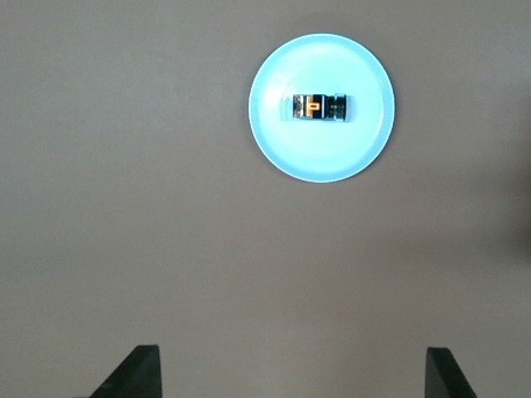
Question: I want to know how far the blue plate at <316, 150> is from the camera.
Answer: 59.3 cm.

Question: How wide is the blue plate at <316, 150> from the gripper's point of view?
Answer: 18.5 cm.

